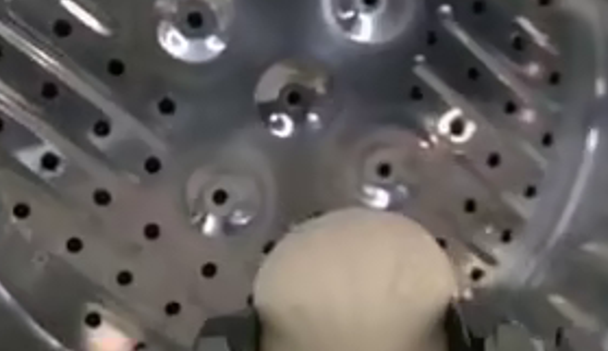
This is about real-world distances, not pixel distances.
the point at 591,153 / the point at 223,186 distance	165 mm
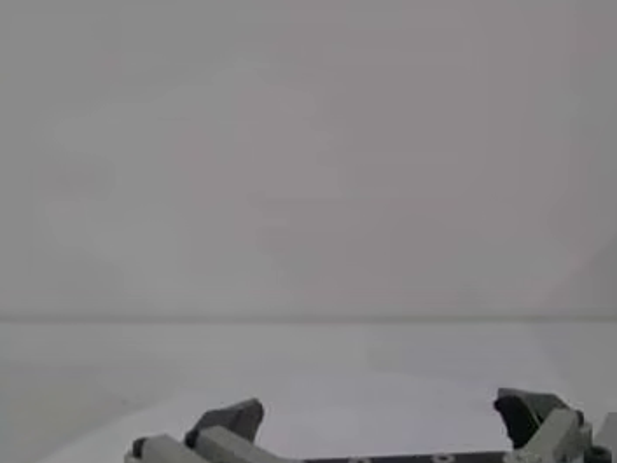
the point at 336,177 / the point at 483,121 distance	133 mm
